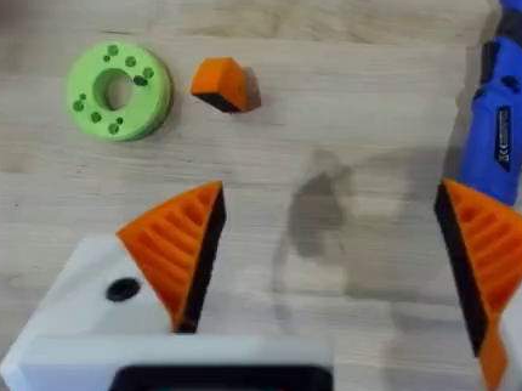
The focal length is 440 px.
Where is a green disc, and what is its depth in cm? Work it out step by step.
Pixel: (115, 60)
Opposite edges: (67, 91), (170, 91)
Apparent size = 170 - 67 = 103 px
Real size ≈ 9.0 cm
Depth = focal length · real size / apparent size = 440 · 9.0 / 103 = 38.4 cm
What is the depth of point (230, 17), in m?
0.41
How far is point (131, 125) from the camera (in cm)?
38.6
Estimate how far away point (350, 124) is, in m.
0.40
